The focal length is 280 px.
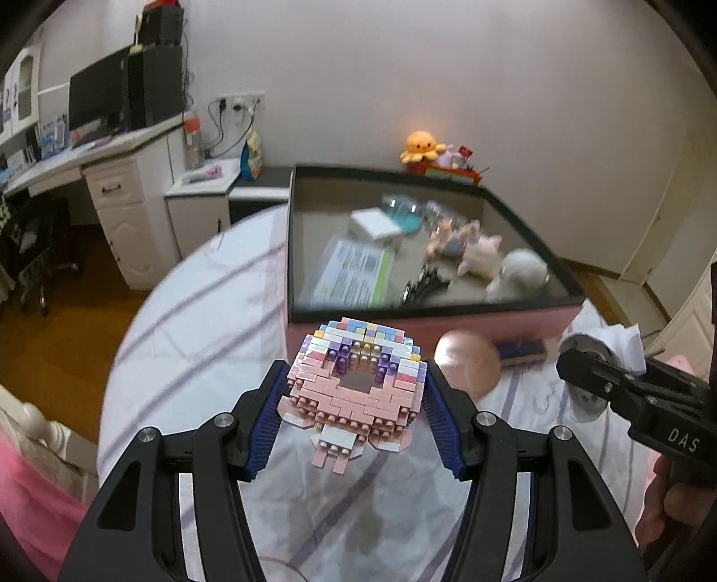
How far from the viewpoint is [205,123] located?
102.8 cm

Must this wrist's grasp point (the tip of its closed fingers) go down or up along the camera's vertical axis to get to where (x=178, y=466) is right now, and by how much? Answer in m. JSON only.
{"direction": "down", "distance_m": 0.017}

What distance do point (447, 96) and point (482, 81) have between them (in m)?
0.223

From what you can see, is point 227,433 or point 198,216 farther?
point 198,216

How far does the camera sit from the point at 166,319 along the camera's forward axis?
0.189 m

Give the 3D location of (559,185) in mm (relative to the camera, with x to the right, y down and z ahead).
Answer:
(1375, -723, 1343)

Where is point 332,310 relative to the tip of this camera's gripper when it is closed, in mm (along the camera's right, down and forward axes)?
(-11, -26, 20)

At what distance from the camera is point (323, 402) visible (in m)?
0.089

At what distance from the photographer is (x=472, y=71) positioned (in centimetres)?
92.0

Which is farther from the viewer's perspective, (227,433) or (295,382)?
(295,382)

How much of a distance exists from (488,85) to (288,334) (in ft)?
5.016

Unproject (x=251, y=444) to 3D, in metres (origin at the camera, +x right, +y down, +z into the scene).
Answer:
(-0.029, 0.044, 0.068)

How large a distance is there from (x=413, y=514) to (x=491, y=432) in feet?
0.332

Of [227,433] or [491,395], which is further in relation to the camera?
[491,395]

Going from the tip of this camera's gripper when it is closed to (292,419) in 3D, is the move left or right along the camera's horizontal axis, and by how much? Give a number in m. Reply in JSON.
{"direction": "left", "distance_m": 0.022}

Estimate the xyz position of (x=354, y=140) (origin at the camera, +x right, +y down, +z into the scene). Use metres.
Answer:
(0.013, -0.754, 1.202)

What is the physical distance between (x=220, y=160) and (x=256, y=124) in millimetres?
251

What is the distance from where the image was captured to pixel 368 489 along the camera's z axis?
13.0 centimetres

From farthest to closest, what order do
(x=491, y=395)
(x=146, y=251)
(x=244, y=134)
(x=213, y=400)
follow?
(x=244, y=134) > (x=146, y=251) > (x=491, y=395) > (x=213, y=400)

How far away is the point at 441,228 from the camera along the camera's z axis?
0.284m

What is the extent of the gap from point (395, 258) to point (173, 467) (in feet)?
0.852

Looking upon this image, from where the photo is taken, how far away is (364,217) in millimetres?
288

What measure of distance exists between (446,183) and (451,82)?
1.126 m

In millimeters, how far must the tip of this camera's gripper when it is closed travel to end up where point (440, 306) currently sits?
69

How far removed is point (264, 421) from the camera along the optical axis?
0.081 meters

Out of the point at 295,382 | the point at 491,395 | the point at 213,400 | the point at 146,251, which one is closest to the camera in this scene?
the point at 295,382

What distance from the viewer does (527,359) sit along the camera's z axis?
19.8 cm
